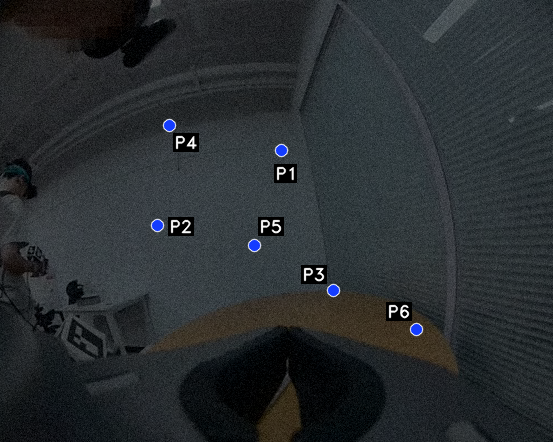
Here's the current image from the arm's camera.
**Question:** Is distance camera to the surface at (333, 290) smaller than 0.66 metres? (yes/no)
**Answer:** no

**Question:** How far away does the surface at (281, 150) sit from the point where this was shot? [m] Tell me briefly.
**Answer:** 1.92 metres.

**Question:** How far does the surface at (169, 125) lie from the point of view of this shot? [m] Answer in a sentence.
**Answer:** The camera is 1.90 metres from the surface at (169, 125).

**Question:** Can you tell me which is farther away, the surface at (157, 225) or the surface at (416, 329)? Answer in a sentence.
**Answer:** The surface at (157, 225) is deeper.

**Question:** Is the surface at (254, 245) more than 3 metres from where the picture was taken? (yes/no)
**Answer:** no

